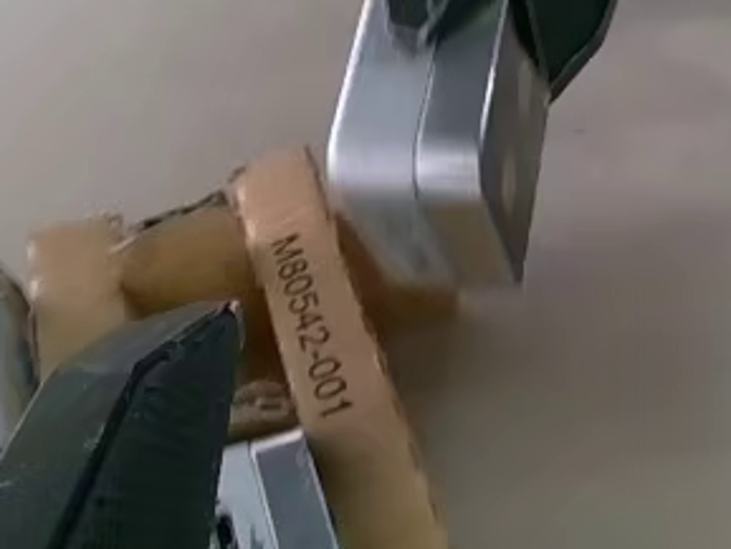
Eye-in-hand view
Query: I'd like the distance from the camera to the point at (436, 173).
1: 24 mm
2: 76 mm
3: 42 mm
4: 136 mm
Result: 4: 136 mm
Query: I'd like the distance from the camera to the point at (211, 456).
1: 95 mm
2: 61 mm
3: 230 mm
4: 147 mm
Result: 1: 95 mm
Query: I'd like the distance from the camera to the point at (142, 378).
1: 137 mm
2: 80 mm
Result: 2: 80 mm
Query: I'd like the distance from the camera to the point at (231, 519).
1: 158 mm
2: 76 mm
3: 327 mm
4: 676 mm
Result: 1: 158 mm
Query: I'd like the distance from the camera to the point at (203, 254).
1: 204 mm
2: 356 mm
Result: 1: 204 mm
